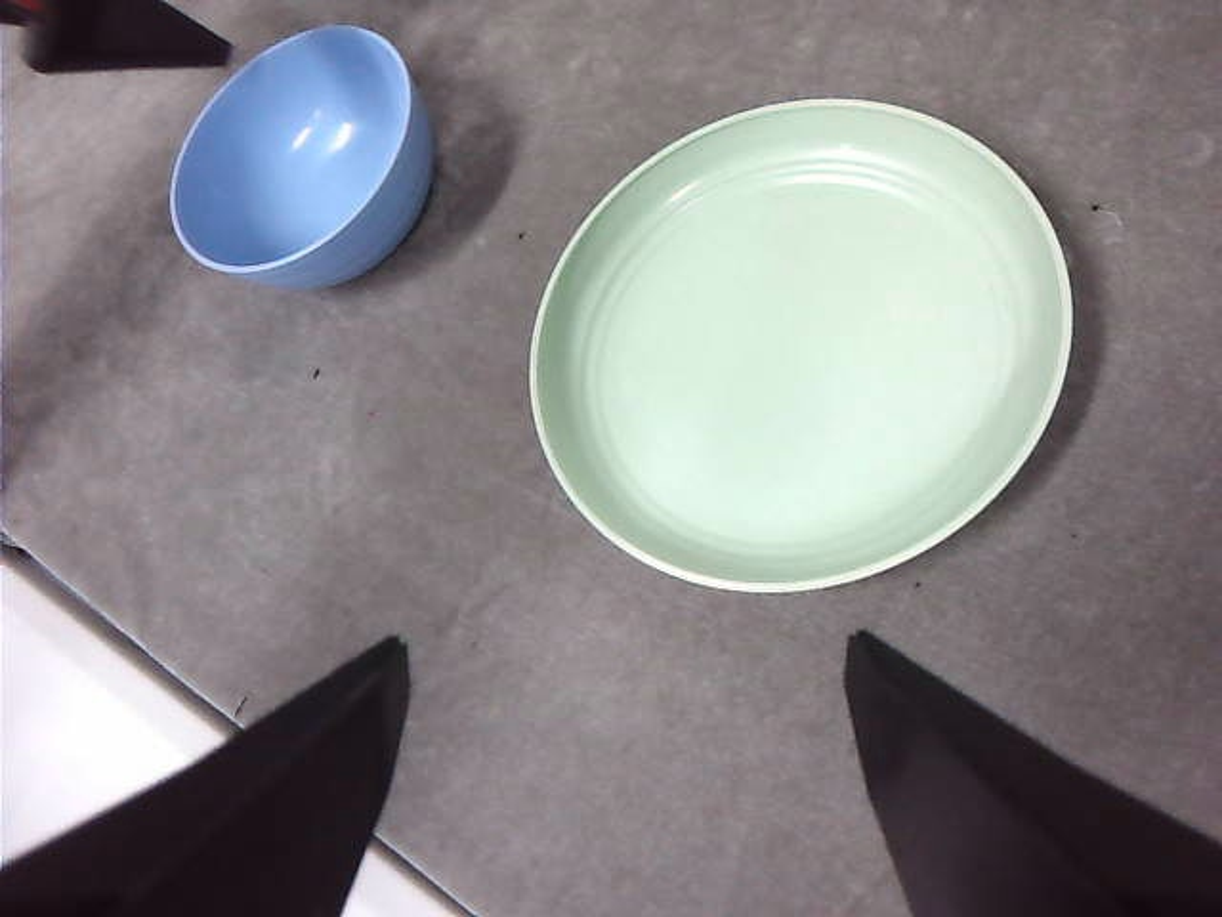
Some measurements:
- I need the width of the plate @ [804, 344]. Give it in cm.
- 20.1 cm
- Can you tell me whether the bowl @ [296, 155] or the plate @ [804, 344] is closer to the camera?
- the plate
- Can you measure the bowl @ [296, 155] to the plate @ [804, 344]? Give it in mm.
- 296 mm
